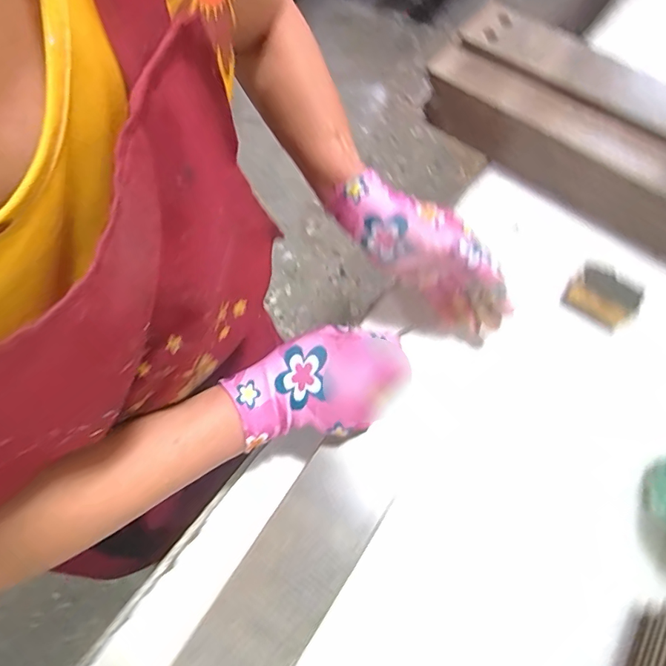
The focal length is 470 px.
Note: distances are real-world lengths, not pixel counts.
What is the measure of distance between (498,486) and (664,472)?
0.527 ft

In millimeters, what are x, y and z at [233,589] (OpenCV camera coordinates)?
(-72, 186, 341)

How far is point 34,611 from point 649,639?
1292mm

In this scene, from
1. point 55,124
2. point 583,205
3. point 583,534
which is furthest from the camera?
point 583,205

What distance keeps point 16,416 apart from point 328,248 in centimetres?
141.4

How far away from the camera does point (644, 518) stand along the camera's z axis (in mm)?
418

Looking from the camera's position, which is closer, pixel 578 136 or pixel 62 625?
pixel 578 136

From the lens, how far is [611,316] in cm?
46.6

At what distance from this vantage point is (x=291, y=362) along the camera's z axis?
1.161 ft

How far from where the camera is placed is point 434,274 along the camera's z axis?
0.431 metres

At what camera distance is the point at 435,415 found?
56.1 cm

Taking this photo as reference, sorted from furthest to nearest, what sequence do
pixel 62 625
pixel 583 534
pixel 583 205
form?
pixel 62 625
pixel 583 205
pixel 583 534

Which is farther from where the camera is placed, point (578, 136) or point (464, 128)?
point (464, 128)

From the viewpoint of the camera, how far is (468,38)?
535 mm

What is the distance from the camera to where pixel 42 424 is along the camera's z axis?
0.211m

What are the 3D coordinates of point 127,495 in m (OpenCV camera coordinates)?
(-0.132, 0.105, 0.303)

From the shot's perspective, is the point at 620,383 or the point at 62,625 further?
the point at 62,625

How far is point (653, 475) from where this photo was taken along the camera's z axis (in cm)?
41.8

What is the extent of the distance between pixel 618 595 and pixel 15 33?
537 mm

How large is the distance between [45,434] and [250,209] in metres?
0.162

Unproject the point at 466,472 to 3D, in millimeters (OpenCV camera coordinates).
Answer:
(151, 158, 533)

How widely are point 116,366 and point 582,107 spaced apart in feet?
1.718

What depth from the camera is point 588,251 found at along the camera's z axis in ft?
1.615
